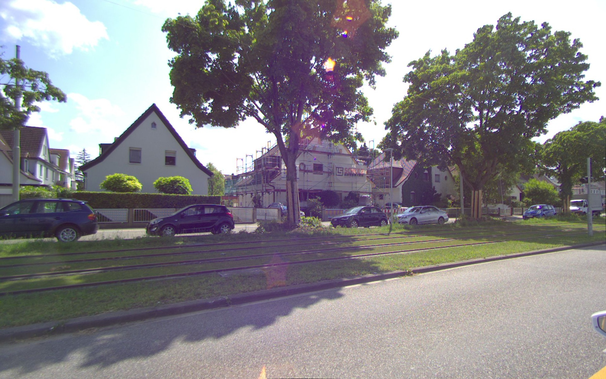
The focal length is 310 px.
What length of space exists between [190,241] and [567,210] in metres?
39.4

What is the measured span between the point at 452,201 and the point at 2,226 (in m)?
41.6

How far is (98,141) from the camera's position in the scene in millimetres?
27052

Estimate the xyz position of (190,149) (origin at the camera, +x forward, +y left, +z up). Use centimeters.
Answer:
(2675, 987, 352)

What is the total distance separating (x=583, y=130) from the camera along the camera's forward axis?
30767 millimetres

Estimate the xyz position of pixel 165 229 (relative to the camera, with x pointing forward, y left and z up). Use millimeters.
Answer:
(13490, 6086, -1571)

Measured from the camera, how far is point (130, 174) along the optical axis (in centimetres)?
2121

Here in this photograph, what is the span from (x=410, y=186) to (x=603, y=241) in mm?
29389

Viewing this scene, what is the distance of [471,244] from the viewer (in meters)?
10.7

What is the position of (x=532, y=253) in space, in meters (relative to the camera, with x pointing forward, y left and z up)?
(8.98, -6.55, -1.70)

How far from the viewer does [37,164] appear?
37.0 m

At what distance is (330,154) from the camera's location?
3469 cm

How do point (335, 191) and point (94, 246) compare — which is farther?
point (335, 191)

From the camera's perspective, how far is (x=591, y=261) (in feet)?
24.9

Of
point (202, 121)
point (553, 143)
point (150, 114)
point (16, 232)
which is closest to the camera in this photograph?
point (16, 232)

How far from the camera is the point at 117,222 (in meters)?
19.2

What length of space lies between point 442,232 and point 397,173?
91.9ft

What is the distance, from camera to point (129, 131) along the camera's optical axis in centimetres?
2468

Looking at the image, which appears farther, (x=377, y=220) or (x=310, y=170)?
(x=310, y=170)

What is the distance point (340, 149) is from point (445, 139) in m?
14.7

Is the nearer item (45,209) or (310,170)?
(45,209)

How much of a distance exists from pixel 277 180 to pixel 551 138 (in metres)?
28.5

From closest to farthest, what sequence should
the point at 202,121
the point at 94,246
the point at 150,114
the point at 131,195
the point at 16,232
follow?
the point at 94,246 < the point at 16,232 < the point at 202,121 < the point at 131,195 < the point at 150,114
